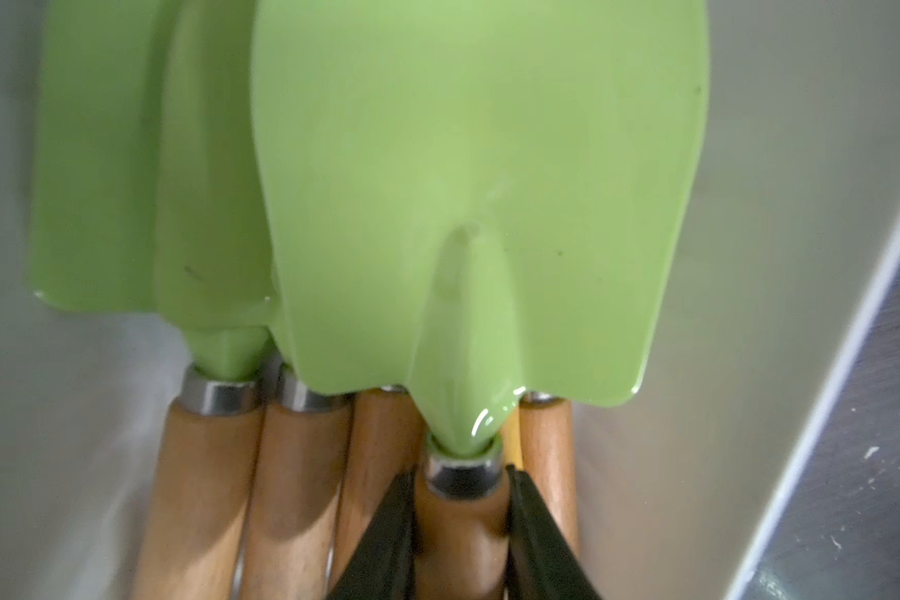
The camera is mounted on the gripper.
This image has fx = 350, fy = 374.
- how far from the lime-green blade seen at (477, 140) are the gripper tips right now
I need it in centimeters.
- 8.4 centimeters
